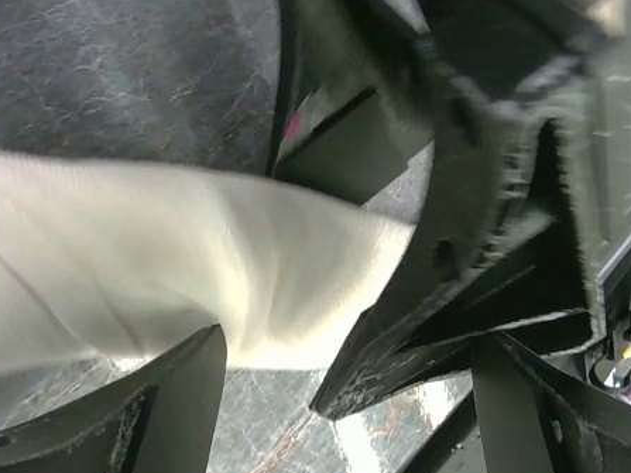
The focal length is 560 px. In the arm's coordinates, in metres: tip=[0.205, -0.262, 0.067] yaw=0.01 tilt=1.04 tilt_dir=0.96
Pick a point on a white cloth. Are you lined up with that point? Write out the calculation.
White cloth: at (35, 261)
Going straight down, the gripper lands at: (251, 318)
Error right in the picture ~ -0.062 m
Error up in the picture ~ 0.023 m
Picture right, in the arm's axes = (cos(yaw), sin(yaw)) = (cos(0.01), sin(0.01)) = (1.000, 0.010)
Picture up, in the arm's axes = (-sin(yaw), cos(yaw)) = (-0.010, 1.000)
Move = error right * picture right + error up * picture up = -0.062 * (1.000, 0.010) + 0.023 * (-0.010, 1.000) = (-0.062, 0.022) m
Target = tip + move = (0.205, -0.262) + (-0.062, 0.022) = (0.143, -0.240) m
Length of the move = sqrt((-0.062)**2 + 0.022**2) = 0.066 m
Lined up (within 0.02 m)? 0.066 >= 0.02, so no
